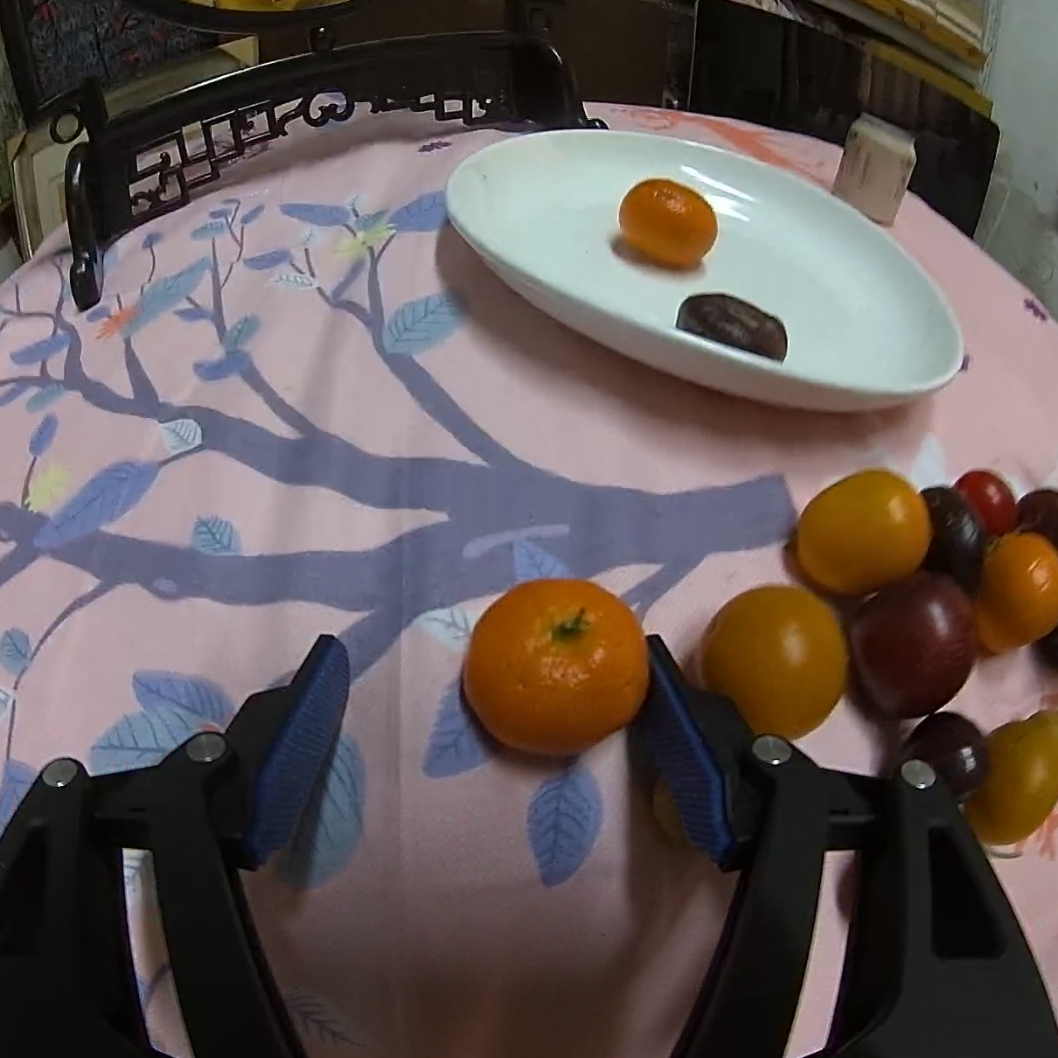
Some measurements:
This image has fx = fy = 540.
* **width of the orange fruit at <557, 653>:** 3.7 cm
* **the white oval dish at <873, 330> z-depth:** 20.6 cm
* **the orange fruit at <557, 653> camera depth:** 9.8 cm
* **sensor-to-dark fruit at <912, 637> distance:** 9.5 cm
